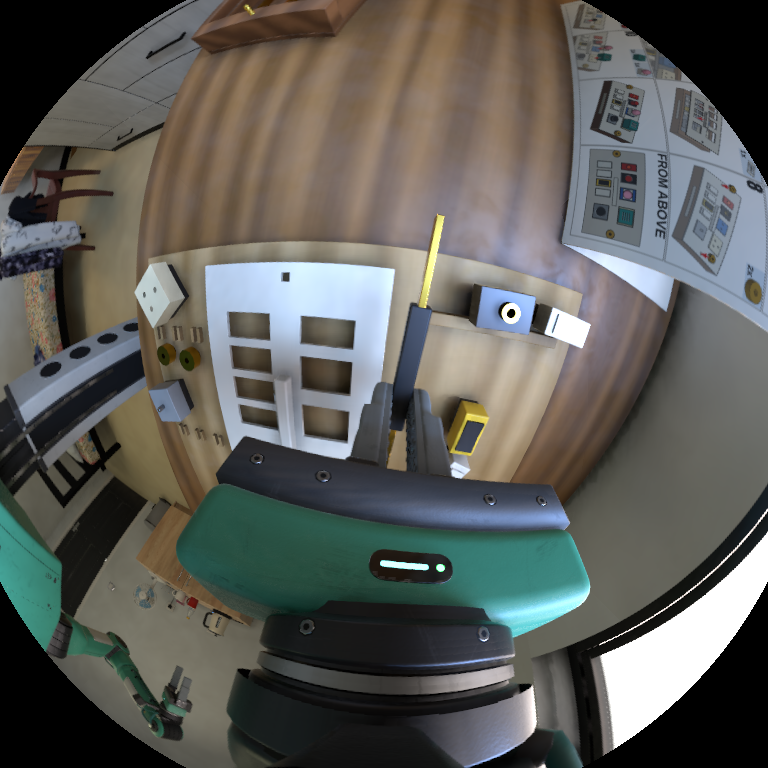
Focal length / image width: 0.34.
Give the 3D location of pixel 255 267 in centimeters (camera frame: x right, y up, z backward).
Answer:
(-10.5, 9.5, -18.0)

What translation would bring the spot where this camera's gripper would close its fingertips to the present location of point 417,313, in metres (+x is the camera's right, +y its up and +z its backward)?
(0.008, 0.046, 0.032)

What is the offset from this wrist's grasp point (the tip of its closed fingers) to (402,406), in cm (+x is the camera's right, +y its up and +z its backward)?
(0.1, -0.4, 0.7)

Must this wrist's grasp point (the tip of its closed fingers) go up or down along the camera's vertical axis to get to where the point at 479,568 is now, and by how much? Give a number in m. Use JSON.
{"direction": "down", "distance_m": 0.034}

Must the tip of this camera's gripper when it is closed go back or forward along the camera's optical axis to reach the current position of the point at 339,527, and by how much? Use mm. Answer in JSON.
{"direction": "back", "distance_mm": 110}

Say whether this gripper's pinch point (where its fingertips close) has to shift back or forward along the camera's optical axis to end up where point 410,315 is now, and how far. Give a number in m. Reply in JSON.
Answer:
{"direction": "back", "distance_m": 0.031}

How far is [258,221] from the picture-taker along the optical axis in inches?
7.19

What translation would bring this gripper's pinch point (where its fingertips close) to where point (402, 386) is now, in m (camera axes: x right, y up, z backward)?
(0.001, 0.008, 0.013)

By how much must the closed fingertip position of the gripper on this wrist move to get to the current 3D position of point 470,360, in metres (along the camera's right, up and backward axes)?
(0.066, 0.030, -0.056)

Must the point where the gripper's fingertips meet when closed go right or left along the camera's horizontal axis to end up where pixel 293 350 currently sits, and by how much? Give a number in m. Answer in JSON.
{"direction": "left", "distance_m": 0.087}

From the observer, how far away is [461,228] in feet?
0.59

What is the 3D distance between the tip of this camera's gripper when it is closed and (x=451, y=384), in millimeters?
85

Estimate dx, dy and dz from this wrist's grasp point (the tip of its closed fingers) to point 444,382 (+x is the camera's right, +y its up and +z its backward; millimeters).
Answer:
(45, 11, -67)

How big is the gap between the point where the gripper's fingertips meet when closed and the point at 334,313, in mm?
86

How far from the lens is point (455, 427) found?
224 millimetres

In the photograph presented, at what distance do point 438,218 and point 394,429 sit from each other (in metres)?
0.13

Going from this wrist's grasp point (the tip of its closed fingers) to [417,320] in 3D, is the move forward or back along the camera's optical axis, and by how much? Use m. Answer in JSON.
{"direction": "back", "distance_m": 0.030}

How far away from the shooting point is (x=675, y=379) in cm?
17.6
